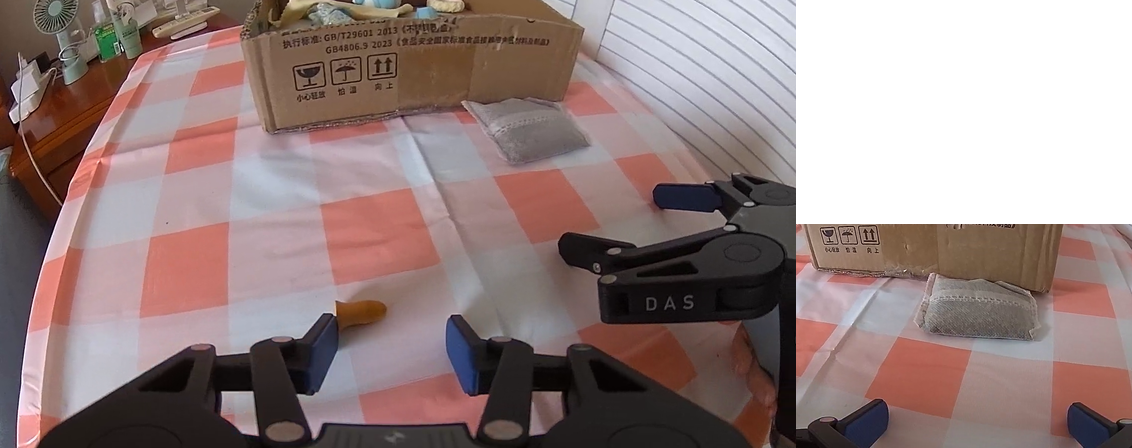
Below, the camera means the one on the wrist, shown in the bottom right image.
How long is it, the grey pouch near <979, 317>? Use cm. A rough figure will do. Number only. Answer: 9
